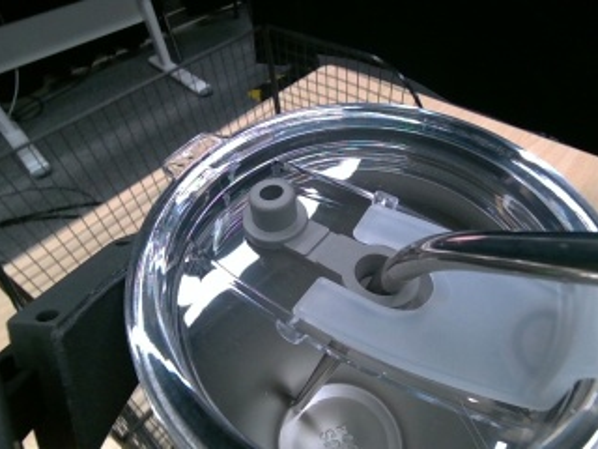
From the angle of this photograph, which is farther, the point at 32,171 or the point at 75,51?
the point at 75,51

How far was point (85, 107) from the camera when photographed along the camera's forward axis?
6.268ft

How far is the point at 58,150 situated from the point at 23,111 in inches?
18.26

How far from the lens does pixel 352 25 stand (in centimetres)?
142.1

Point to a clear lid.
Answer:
(378, 281)

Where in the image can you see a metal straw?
[567, 255]

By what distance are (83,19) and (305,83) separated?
1631 millimetres

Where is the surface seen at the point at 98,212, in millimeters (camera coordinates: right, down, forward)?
(-239, -14, 499)

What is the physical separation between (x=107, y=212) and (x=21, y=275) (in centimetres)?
10.8

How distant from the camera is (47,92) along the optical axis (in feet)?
6.642

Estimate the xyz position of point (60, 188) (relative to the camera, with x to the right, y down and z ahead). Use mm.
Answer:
(-849, -130, 1502)

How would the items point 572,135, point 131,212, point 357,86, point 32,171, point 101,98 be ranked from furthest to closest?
1. point 101,98
2. point 32,171
3. point 572,135
4. point 357,86
5. point 131,212

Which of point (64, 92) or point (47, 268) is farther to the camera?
point (64, 92)

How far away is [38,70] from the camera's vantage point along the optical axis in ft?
6.603

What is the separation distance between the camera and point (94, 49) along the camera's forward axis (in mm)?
2173

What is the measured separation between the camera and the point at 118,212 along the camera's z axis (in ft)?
1.628

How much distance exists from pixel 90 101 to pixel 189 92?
0.478m

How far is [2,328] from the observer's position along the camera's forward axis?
0.403 m

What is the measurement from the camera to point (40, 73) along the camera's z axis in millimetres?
2022
